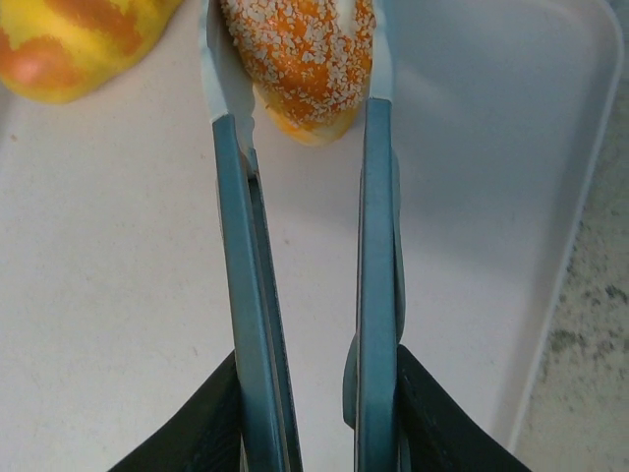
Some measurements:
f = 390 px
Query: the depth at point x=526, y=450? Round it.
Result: Roughly 18 centimeters.
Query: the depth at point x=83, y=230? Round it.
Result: Roughly 18 centimeters.
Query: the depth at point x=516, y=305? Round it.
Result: Roughly 18 centimeters.
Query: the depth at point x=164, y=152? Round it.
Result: Roughly 18 centimeters.
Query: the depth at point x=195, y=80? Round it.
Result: Roughly 18 centimeters.
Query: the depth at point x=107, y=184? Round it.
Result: Roughly 18 centimeters.
